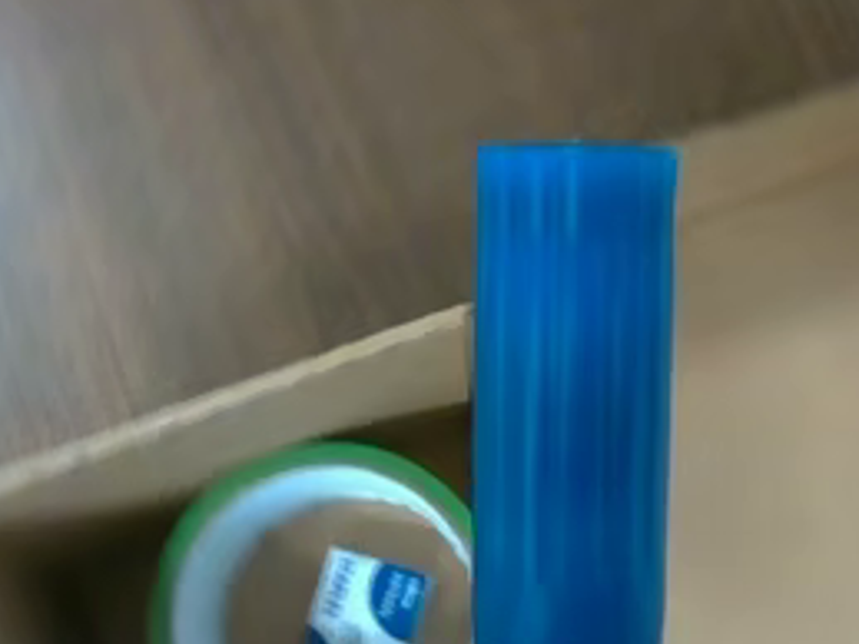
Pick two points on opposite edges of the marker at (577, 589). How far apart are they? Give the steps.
Actual span: about 1.4 cm
Edge pixels: (476, 587), (662, 591)
Apparent span = sqrt((662 - 476)^2 + (591 - 587)^2) = 186 px
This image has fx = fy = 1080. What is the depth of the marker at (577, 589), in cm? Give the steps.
Depth = focal length * actual span / apparent span = 1080 * 1.4 / 186 = 8.1 cm
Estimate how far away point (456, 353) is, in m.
0.260
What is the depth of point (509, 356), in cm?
7.8
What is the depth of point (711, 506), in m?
0.240
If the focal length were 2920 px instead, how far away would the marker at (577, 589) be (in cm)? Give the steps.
Depth = focal length * actual span / apparent span = 2920 * 1.4 / 186 = 22.0 cm
